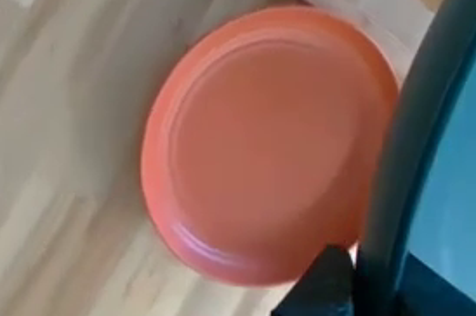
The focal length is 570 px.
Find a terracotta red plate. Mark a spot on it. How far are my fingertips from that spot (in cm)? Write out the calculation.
Where the fingertips would meet: at (363, 268), depth ≈ 10.9 cm
Terracotta red plate: at (270, 117), depth ≈ 39.4 cm
Forward = object depth - fingertip depth = 39.4 - 10.9 = 28.5 cm
Right of the fingertips ≈ -3.7 cm
Down from the fingertips ≈ -5.7 cm
Total distance = √(forward² + right² + down²) = √(28.5² + (-3.7)² + (-5.7)²) = 29.3 cm
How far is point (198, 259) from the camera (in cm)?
38.1
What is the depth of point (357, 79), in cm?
40.8
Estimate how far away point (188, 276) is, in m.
0.413
